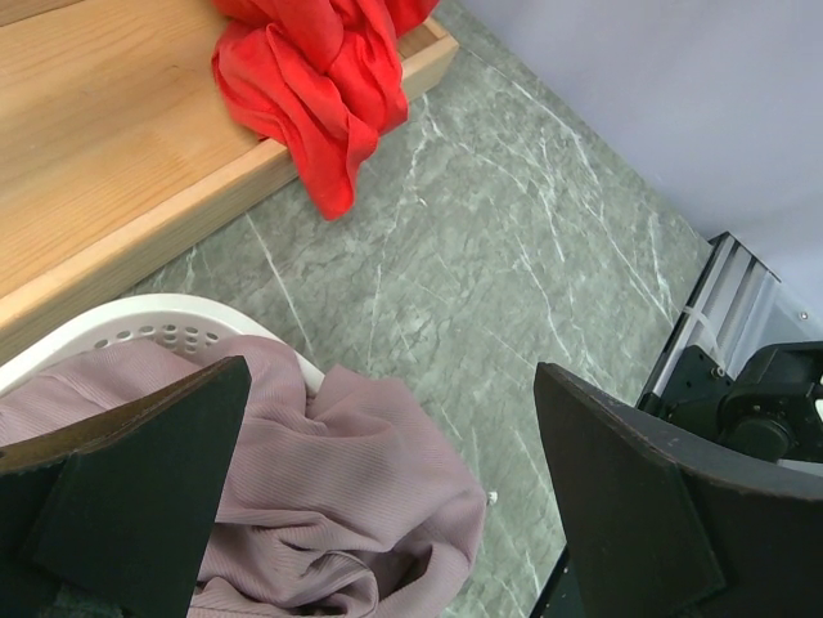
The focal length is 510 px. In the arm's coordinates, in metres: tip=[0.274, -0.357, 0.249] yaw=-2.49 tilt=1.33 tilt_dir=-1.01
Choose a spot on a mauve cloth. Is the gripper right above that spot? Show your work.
Mauve cloth: at (352, 509)
Where the gripper would land: (324, 430)
Offset right in the image ~ 0.014 m
Offset up in the image ~ -0.033 m
Image right, in the arm's axes = (cos(yaw), sin(yaw)) = (cos(-2.49), sin(-2.49)) = (-0.795, -0.606)
Image up, in the arm's axes = (-sin(yaw), cos(yaw)) = (0.606, -0.795)
Move = offset right * image right + offset up * image up = 0.014 * (-0.795, -0.606) + (-0.033) * (0.606, -0.795) = (-0.031, 0.018) m
Target = tip + move = (0.274, -0.357) + (-0.031, 0.018) = (0.243, -0.339) m
Length of the move = sqrt((-0.031)**2 + 0.018**2) = 0.036 m
Lined up (within 0.02 m)? 0.036 >= 0.02, so no
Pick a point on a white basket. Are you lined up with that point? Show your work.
White basket: at (184, 322)
Where the gripper would land: (324, 430)
Offset right in the image ~ -0.074 m
Offset up in the image ~ 0.065 m
Image right, in the arm's axes = (cos(yaw), sin(yaw)) = (cos(-2.49), sin(-2.49)) = (-0.795, -0.606)
Image up, in the arm's axes = (-sin(yaw), cos(yaw)) = (0.606, -0.795)
Move = offset right * image right + offset up * image up = -0.074 * (-0.795, -0.606) + 0.065 * (0.606, -0.795) = (0.098, -0.007) m
Target = tip + move = (0.274, -0.357) + (0.098, -0.007) = (0.372, -0.364) m
Length of the move = sqrt(0.098**2 + (-0.007)**2) = 0.098 m
Lined up (within 0.02 m)? 0.098 >= 0.02, so no
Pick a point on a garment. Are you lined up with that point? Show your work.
Garment: at (306, 70)
Where the gripper would land: (324, 430)
Offset right in the image ~ -0.029 m
Offset up in the image ~ 0.252 m
Image right, in the arm's axes = (cos(yaw), sin(yaw)) = (cos(-2.49), sin(-2.49)) = (-0.795, -0.606)
Image up, in the arm's axes = (-sin(yaw), cos(yaw)) = (0.606, -0.795)
Move = offset right * image right + offset up * image up = -0.029 * (-0.795, -0.606) + 0.252 * (0.606, -0.795) = (0.176, -0.183) m
Target = tip + move = (0.274, -0.357) + (0.176, -0.183) = (0.450, -0.540) m
Length of the move = sqrt(0.176**2 + (-0.183)**2) = 0.254 m
Lined up (within 0.02 m)? 0.254 >= 0.02, so no
